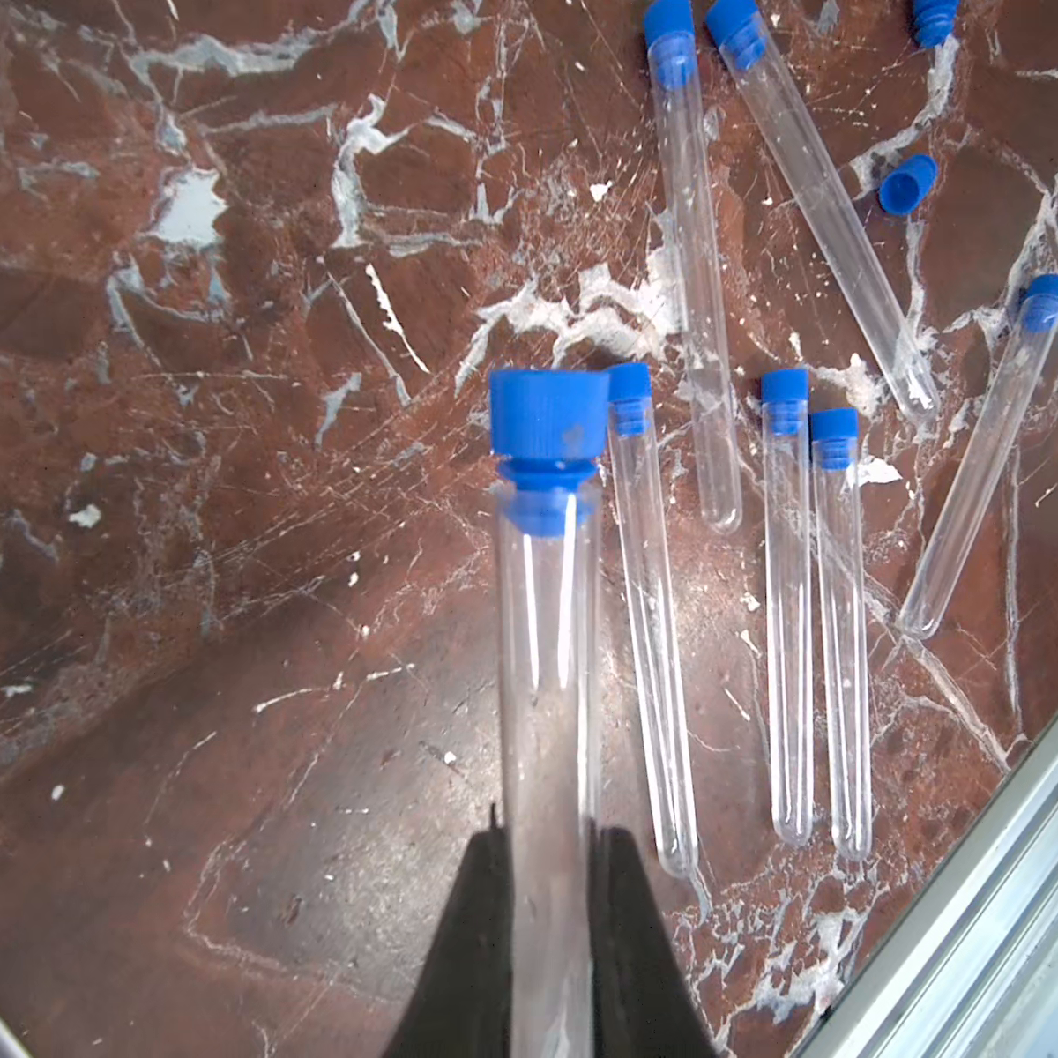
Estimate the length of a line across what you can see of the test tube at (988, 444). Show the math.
Real span: about 16.0 cm
Edge pixels: (913, 635), (1056, 275)
Span in pixels = sqrt((1056 - 913)^2 + (635 - 275)^2) = 387 px
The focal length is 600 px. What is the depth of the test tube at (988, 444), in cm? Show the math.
Distance from the camera = focal length * real span / span in pixels = 600 * 16.0 / 387 = 24.8 cm
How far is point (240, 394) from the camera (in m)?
0.16
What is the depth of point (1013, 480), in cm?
26.6
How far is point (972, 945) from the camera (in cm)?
26.0
